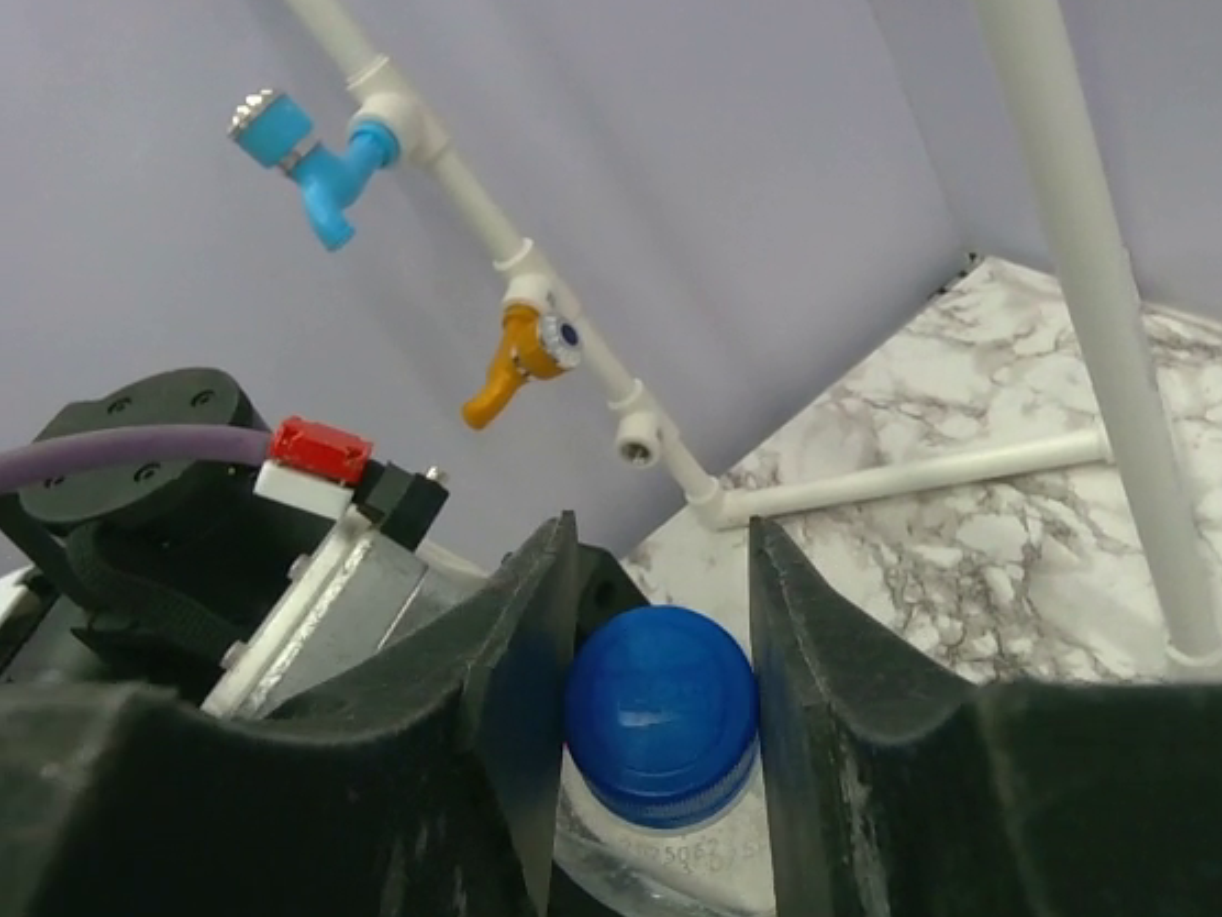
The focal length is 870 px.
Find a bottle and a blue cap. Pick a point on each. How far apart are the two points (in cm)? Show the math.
Bottle: pixel (660, 821), depth ≈ 11.8 cm
Blue cap: pixel (660, 689), depth ≈ 12.0 cm
Gap across the image ≈ 1.7 cm
Depth gap = 12.0 - 11.8 = 0.2 cm
Total distance = √(gap across the image² + depth gap²) = √(1.7² + 0.2²) = 1.7 cm
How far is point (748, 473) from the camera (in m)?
0.84
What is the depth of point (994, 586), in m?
0.62
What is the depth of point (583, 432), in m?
0.81
